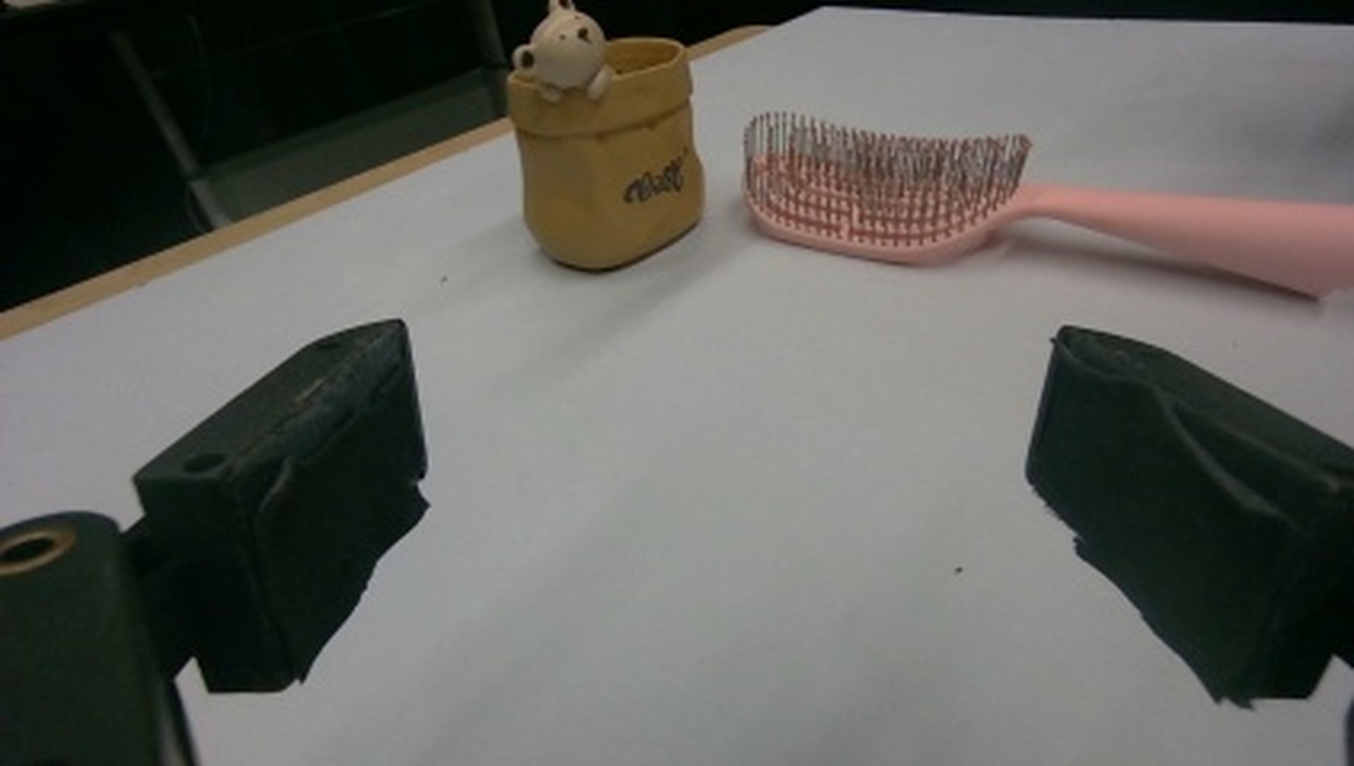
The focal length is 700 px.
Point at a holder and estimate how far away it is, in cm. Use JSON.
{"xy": [611, 151], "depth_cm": 27.4}
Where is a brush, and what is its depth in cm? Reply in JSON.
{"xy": [892, 189], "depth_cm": 29.1}
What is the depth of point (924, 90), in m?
0.444
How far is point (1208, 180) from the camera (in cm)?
30.7
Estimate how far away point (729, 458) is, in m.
0.208
